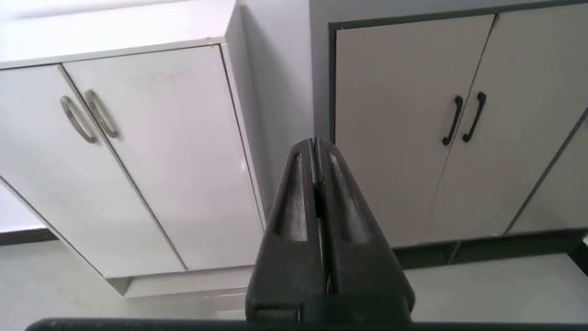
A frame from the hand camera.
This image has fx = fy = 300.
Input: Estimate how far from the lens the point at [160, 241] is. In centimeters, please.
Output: 97.0 cm.
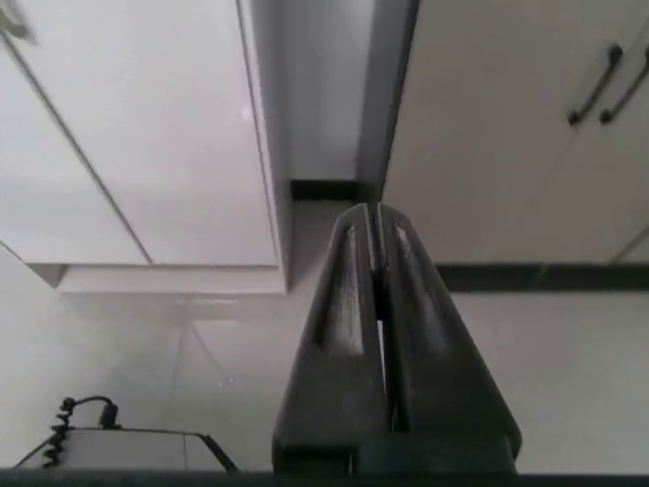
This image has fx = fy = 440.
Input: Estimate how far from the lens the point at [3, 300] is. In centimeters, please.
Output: 102.9 cm.
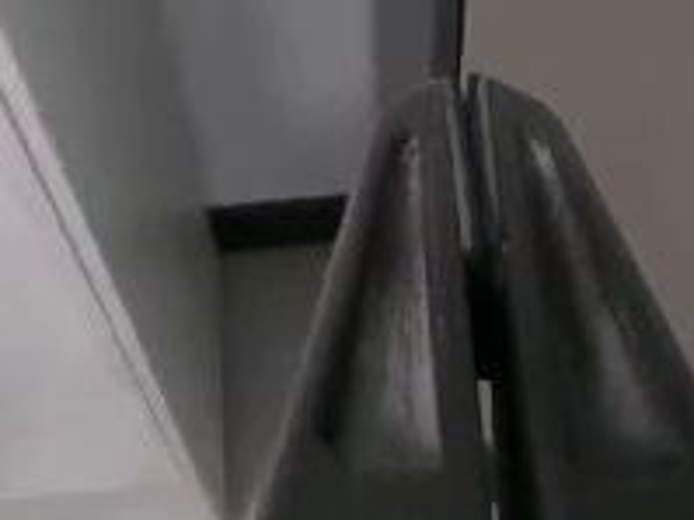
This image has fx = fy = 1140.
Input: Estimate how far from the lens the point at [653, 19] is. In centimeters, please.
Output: 52.6 cm.
